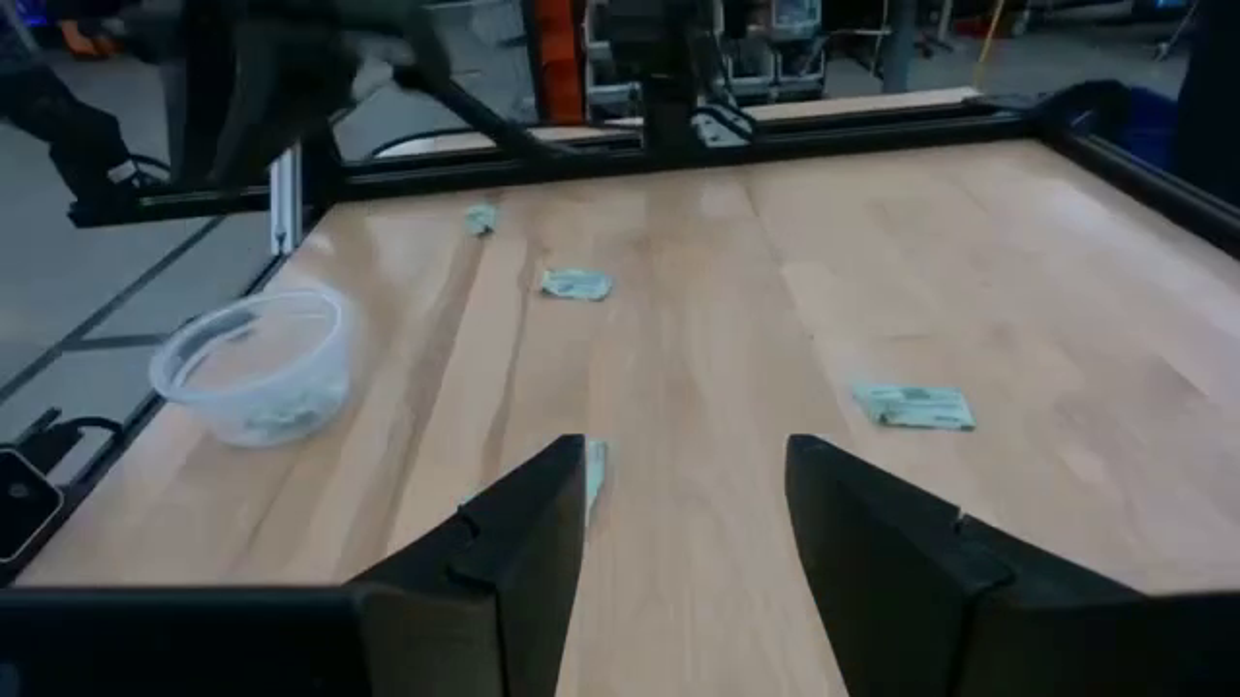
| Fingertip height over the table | 16.0 cm. |
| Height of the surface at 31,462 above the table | 3.3 cm. |
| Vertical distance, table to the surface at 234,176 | 15.2 cm. |
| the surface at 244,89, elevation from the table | 18.5 cm. |
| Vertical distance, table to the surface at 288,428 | 0.0 cm. |
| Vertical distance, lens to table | 24.1 cm. |
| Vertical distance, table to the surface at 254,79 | 18.8 cm. |
